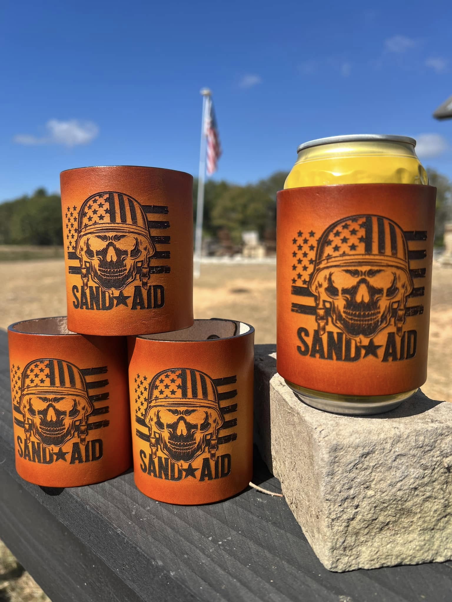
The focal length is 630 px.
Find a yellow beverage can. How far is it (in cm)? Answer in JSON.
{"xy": [335, 172], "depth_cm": 28.2}
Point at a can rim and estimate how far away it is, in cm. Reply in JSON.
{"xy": [357, 140], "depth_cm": 27.7}
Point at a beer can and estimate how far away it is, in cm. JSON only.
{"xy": [354, 272], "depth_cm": 28.1}
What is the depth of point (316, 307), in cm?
29.0
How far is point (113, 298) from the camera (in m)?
0.330
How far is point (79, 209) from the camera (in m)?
0.331
